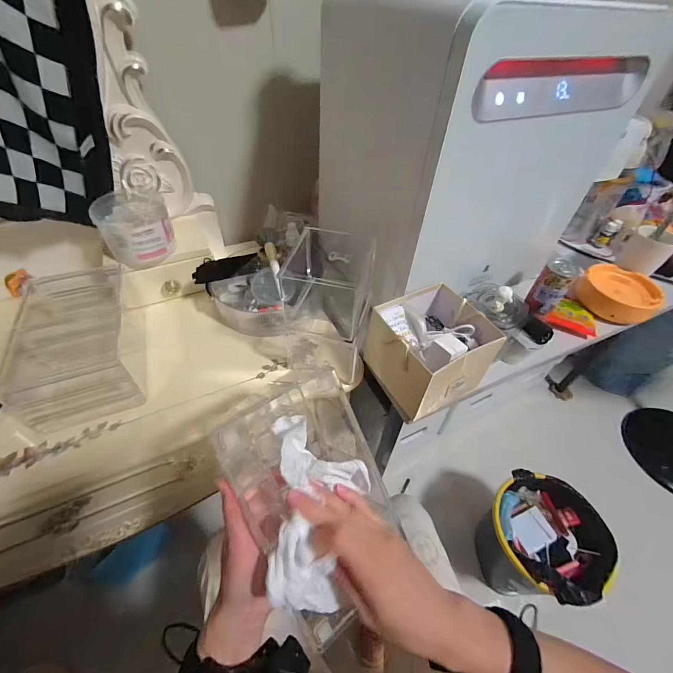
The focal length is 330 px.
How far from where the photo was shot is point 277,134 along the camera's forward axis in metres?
0.72

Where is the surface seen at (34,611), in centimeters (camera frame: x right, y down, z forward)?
(-71.6, 65.2, 79.1)

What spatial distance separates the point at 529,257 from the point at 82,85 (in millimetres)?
747

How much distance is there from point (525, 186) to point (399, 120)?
0.23 m

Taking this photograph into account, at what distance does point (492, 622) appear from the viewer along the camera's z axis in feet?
0.90

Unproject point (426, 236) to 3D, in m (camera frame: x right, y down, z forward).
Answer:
(0.160, -0.177, 0.590)

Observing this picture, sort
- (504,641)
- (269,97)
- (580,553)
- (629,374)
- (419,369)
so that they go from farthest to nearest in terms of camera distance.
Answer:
1. (629,374)
2. (580,553)
3. (269,97)
4. (419,369)
5. (504,641)

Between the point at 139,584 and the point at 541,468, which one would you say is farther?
the point at 541,468

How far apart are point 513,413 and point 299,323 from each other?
1.27 meters

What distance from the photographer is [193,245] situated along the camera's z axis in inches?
27.26

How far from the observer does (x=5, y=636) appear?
0.76 meters

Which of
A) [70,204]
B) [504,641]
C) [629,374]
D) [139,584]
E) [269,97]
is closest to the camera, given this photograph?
[504,641]

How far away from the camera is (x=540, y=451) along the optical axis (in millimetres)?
1446

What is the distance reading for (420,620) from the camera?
260 mm

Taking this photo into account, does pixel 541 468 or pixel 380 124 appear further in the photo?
pixel 541 468

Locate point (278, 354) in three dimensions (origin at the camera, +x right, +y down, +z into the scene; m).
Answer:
(-0.098, 0.030, 0.569)

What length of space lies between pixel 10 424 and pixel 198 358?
0.870ft

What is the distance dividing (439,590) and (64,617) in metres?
1.05

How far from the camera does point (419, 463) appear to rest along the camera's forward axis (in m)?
1.13

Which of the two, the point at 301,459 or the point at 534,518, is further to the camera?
the point at 534,518

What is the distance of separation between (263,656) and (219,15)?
86.9cm

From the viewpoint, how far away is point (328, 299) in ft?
2.10

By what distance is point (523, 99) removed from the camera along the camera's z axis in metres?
0.37
